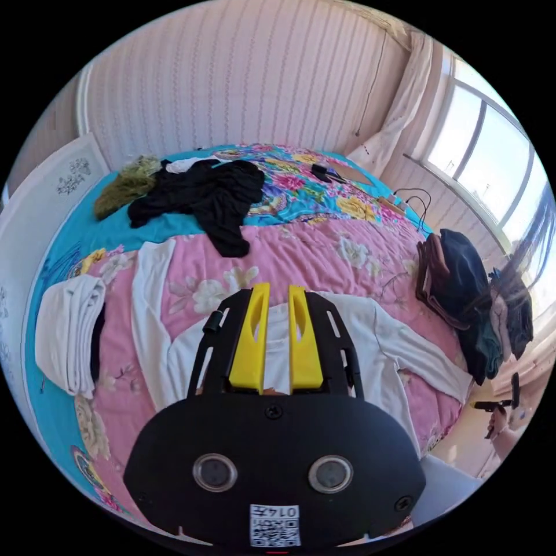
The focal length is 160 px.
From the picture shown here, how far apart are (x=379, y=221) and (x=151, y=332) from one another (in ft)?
3.326

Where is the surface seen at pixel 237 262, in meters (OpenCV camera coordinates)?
(-0.118, -0.057, 0.430)

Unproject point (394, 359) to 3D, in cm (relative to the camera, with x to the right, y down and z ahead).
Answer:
(28.5, 19.2, 32.5)

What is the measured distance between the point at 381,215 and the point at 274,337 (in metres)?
0.894

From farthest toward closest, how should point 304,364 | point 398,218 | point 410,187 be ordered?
point 410,187
point 398,218
point 304,364

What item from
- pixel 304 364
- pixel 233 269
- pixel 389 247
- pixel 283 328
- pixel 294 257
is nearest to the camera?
pixel 304 364

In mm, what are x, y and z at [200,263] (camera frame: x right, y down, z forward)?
(-209, -50, 391)

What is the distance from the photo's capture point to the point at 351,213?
712mm

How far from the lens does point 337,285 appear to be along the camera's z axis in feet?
1.518

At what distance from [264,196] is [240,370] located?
73.4cm

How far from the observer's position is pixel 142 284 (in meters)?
0.321

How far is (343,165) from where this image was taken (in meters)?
1.157

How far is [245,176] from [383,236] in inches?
26.80

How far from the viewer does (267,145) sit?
3.926 ft

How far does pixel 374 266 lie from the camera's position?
1.714 feet

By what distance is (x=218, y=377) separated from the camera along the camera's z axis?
0.197 ft

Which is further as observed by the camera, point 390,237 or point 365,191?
point 365,191

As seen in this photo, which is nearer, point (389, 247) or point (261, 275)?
point (261, 275)

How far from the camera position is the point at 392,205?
2.848 feet

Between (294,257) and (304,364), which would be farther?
(294,257)

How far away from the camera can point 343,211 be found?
70.5cm

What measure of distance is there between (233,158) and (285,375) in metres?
1.228

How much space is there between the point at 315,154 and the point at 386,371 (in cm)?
167.1
